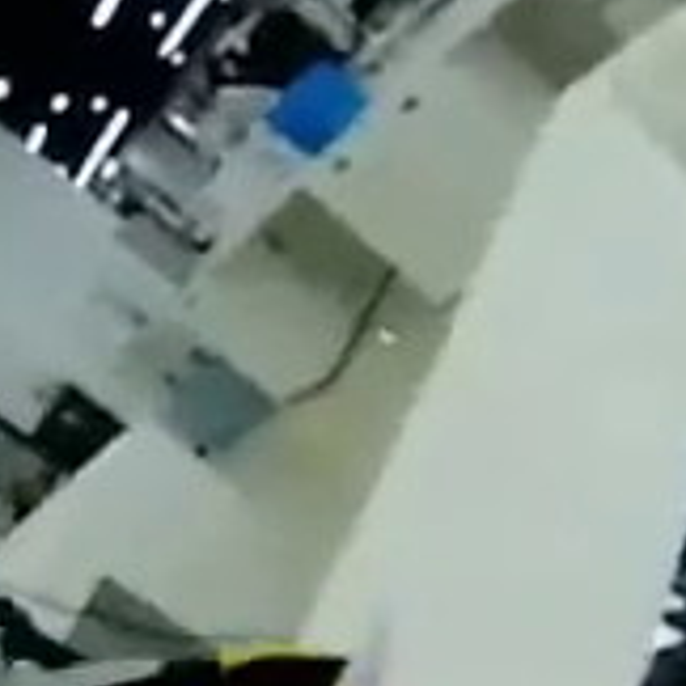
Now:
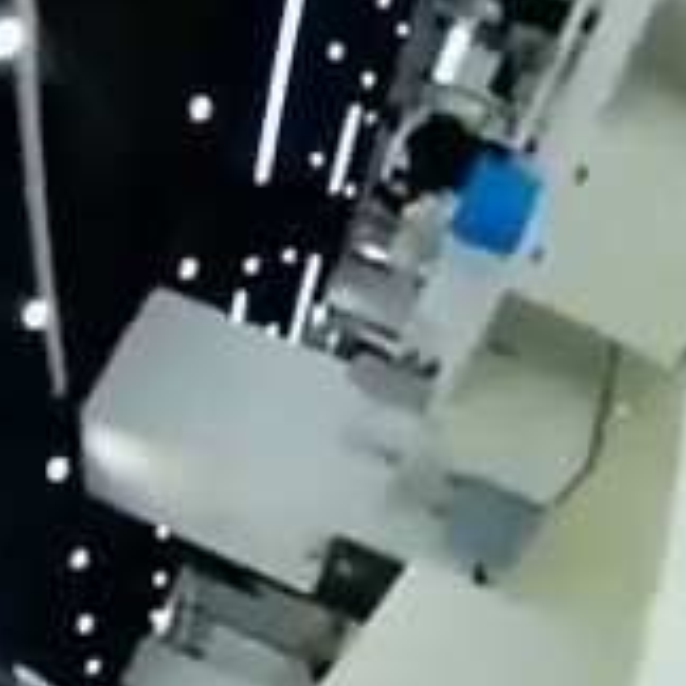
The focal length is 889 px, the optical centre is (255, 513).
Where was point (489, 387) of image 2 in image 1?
[255, 276]
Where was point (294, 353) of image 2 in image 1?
[74, 197]
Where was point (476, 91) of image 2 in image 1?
[335, 2]
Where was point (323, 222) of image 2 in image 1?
[143, 81]
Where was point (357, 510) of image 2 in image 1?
[92, 363]
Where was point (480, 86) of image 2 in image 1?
[341, 0]
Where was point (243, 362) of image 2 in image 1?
[22, 192]
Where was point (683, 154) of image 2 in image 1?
[514, 114]
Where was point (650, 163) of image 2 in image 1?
[479, 112]
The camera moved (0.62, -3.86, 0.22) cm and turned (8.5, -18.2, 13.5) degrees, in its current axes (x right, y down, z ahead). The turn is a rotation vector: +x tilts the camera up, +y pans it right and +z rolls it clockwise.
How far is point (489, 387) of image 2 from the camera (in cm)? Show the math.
Match in image 1: (255, 276)
Lens distortion: too large to triangulate
Estimated depth ~ 372.1 cm
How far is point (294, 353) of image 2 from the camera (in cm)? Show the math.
Match in image 1: (74, 197)
Lens distortion: too large to triangulate
Estimated depth ~ 491.6 cm
